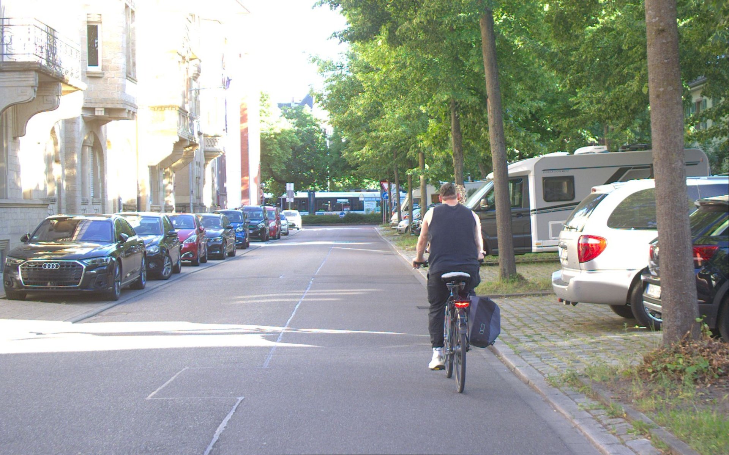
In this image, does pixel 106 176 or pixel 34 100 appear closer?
pixel 34 100

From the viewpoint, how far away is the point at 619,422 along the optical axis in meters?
8.85

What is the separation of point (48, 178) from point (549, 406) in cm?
2357

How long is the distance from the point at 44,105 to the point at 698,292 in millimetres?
22053

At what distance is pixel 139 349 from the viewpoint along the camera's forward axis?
45.6 ft

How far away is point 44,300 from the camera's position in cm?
2106

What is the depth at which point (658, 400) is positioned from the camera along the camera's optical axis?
907cm

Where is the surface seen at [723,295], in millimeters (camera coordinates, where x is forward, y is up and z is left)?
(12212, -674, -3393)

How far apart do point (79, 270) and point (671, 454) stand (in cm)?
1512

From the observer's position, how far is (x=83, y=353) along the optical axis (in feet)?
44.9

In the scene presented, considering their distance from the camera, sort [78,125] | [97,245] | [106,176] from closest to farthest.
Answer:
[97,245]
[78,125]
[106,176]

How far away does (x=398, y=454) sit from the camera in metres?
7.80

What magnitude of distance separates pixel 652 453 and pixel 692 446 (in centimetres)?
25

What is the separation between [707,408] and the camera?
888 cm

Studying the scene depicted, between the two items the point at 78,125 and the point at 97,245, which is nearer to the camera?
the point at 97,245

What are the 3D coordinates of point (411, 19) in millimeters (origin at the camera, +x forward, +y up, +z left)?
(23851, 3708, -914)

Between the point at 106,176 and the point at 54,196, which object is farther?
the point at 106,176

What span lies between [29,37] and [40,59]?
1.08 metres

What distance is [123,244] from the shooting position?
74.8ft

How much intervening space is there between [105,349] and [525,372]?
477 cm

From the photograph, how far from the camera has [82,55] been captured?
30.9 metres

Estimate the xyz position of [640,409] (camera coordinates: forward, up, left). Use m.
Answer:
(9.00, -1.29, -1.93)

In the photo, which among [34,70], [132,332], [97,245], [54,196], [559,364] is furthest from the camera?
[54,196]
